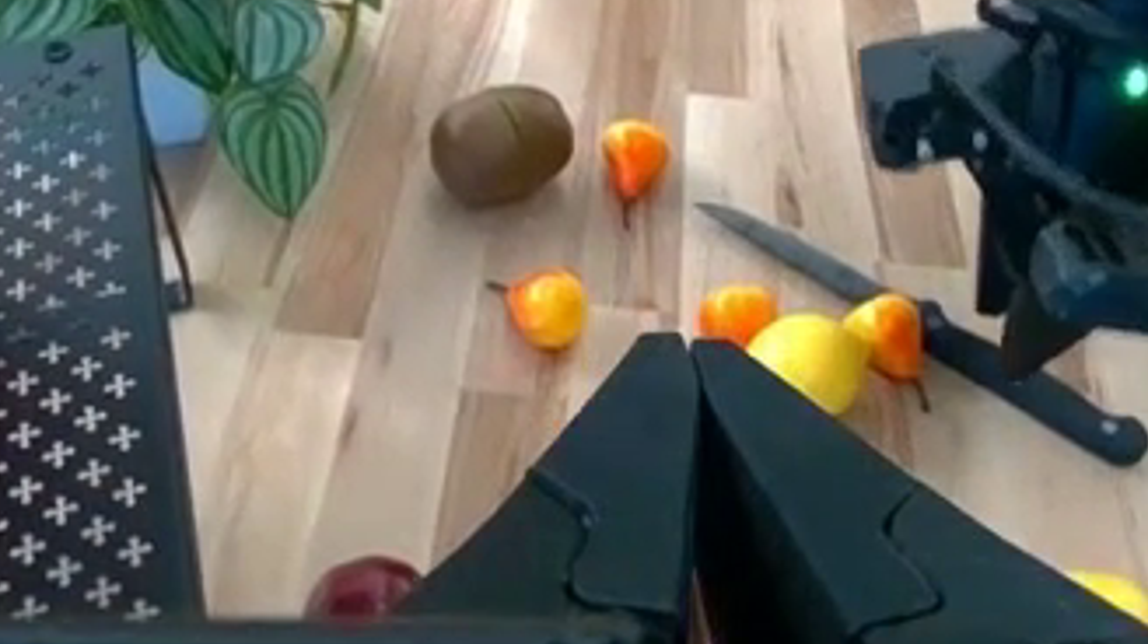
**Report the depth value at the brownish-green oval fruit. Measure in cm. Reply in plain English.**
Seen from the camera, the brownish-green oval fruit lies at a depth of 50.7 centimeters.

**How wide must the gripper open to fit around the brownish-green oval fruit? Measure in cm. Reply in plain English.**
The real width of the brownish-green oval fruit is roughly 6.4 centimeters.

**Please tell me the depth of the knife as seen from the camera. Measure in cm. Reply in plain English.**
The knife appears at a camera distance of 45.5 centimeters.

